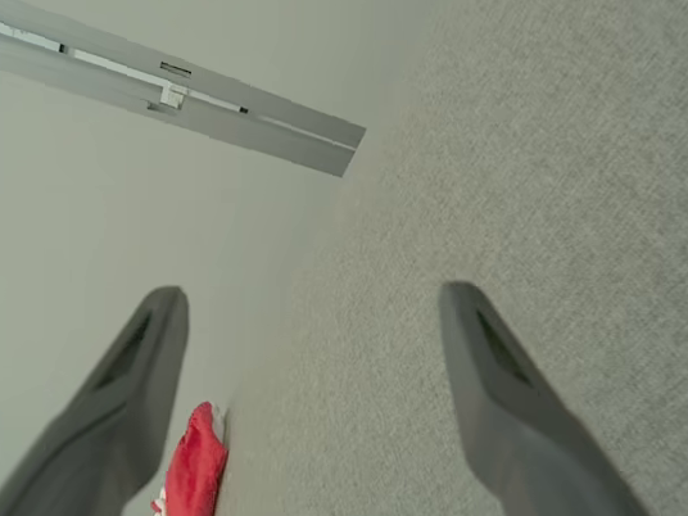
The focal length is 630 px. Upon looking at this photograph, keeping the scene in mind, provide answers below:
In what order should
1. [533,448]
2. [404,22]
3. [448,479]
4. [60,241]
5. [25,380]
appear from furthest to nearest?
[25,380]
[60,241]
[404,22]
[448,479]
[533,448]

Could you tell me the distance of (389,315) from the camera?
0.307 metres

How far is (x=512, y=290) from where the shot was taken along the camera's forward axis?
230 millimetres

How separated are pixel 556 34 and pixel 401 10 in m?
0.509

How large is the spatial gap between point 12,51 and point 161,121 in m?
0.178

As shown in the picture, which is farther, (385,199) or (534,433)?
(385,199)

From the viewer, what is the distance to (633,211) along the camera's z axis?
19.2cm

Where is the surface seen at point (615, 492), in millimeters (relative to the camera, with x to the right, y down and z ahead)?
(29, 25, 70)

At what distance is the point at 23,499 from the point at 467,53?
11.66 inches

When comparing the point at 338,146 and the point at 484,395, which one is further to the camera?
the point at 338,146

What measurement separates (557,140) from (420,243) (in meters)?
0.088

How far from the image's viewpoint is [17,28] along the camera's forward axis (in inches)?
25.74

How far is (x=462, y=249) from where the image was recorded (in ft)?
0.869

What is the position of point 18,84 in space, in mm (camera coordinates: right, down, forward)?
(-372, -199, 687)

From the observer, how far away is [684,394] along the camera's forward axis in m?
0.164

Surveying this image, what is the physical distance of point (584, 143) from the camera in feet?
0.714

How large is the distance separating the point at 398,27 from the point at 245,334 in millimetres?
494

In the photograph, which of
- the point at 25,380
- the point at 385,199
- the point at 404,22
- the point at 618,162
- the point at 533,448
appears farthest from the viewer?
the point at 25,380

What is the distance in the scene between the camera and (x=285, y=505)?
0.367 metres

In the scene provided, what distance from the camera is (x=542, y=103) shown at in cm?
24.5

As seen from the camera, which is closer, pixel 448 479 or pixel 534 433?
pixel 534 433

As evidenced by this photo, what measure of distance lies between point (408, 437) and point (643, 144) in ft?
0.469

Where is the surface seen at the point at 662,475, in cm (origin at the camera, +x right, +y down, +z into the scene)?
(7.9, 5.4, 16.4)
